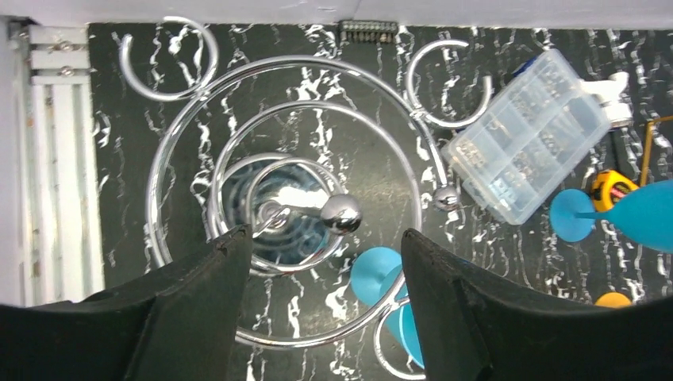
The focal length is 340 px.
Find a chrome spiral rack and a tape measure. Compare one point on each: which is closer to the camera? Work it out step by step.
Chrome spiral rack: at (302, 230), depth: about 41.2 cm
Tape measure: at (610, 188), depth: about 47.3 cm
Comparison: 41.2 < 47.3
Closer to the camera: chrome spiral rack
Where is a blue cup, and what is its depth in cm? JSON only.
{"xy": [377, 265], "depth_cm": 42.7}
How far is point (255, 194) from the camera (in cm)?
40.3
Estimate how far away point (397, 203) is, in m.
0.437
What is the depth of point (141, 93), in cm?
38.7
